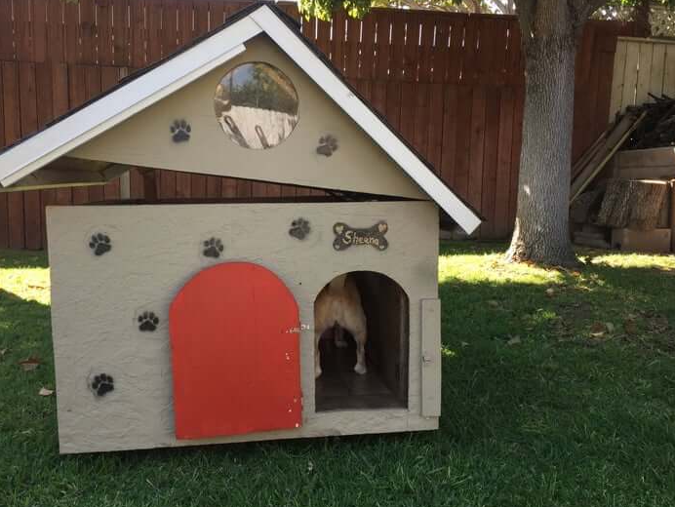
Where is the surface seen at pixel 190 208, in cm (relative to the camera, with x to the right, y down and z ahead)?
(-75, -23, 311)

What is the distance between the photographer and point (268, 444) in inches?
132

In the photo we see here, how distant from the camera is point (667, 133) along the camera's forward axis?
9570 mm

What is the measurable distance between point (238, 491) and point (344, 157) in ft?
5.70

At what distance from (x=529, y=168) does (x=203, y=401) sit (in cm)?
557

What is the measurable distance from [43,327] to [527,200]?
17.9 ft

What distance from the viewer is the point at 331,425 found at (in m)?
3.27

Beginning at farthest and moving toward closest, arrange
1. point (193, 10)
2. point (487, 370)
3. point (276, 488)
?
point (193, 10) → point (487, 370) → point (276, 488)

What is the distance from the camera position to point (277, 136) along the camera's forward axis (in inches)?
123

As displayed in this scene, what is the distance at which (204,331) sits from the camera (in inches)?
121

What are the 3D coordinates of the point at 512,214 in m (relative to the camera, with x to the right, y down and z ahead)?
(2.92, -0.64, 10.30)

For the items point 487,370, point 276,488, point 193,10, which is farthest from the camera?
point 193,10

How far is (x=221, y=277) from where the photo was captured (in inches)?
122

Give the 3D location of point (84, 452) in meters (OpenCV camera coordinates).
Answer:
(-1.31, 1.03, 3.11)

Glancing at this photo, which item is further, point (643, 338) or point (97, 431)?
point (643, 338)

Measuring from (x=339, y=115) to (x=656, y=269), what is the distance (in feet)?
18.4

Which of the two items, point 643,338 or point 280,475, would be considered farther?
point 643,338

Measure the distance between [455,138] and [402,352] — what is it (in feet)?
23.2

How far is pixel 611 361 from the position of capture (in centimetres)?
456

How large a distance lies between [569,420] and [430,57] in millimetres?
7486

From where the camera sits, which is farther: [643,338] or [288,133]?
[643,338]

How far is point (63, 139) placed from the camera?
279 cm

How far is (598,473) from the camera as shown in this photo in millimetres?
3039
